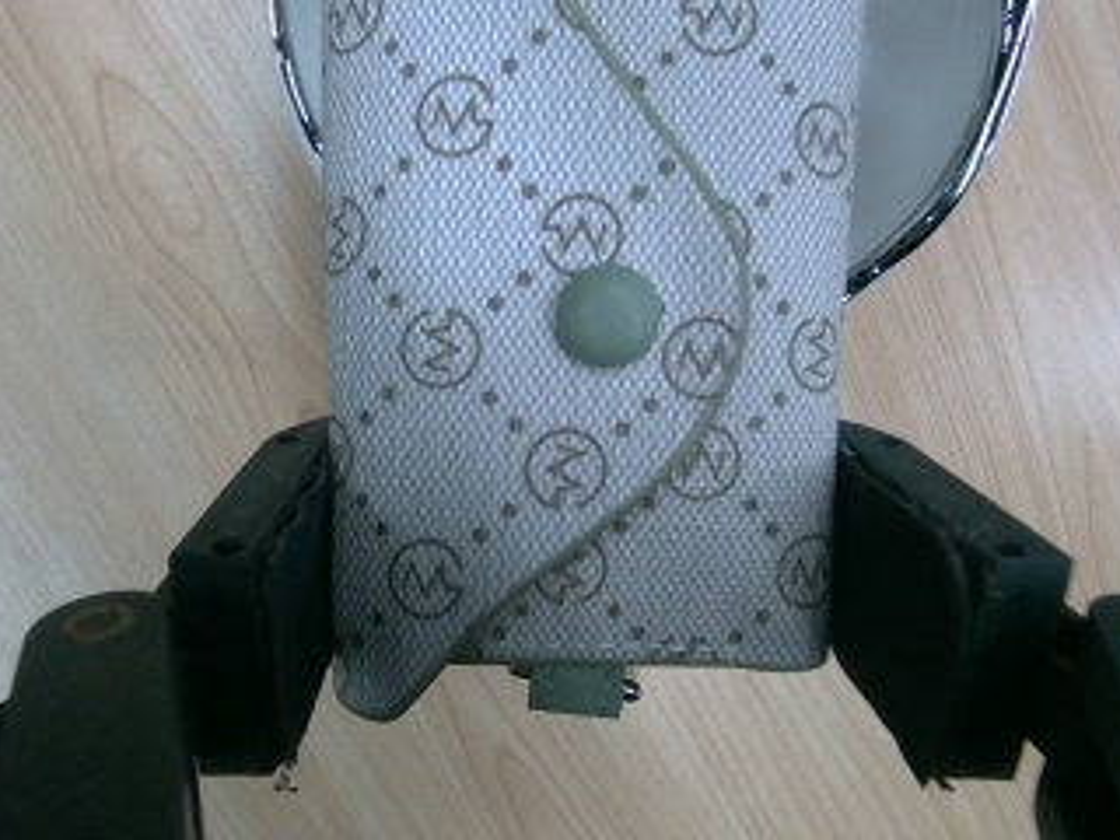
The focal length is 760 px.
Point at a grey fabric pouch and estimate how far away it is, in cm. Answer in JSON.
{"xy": [582, 316], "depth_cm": 7.7}
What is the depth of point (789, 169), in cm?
7.8
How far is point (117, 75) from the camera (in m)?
0.19
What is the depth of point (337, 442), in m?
0.08
